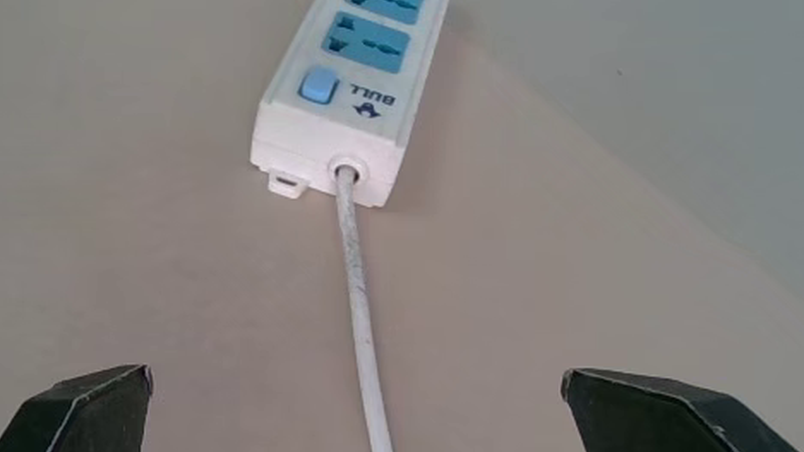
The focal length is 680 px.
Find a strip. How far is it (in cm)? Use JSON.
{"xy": [360, 38], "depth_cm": 28.4}
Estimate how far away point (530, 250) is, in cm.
30.4
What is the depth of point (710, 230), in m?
0.34
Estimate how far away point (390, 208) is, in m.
0.30
